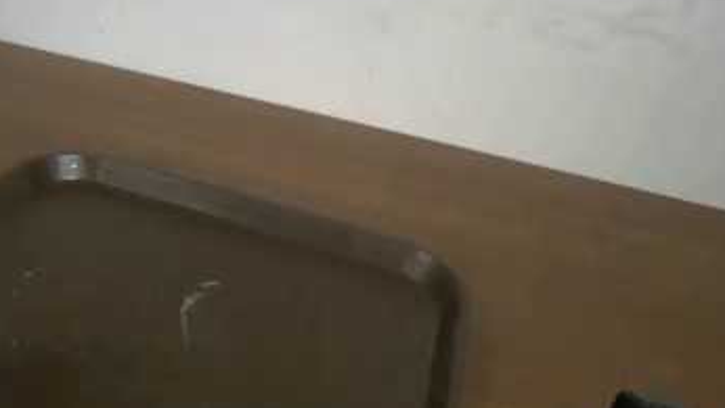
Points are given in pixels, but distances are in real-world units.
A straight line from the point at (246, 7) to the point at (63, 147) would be 21.1 centimetres long.
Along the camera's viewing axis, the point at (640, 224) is 57.0 centimetres out.
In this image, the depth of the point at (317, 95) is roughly 62.6 centimetres.
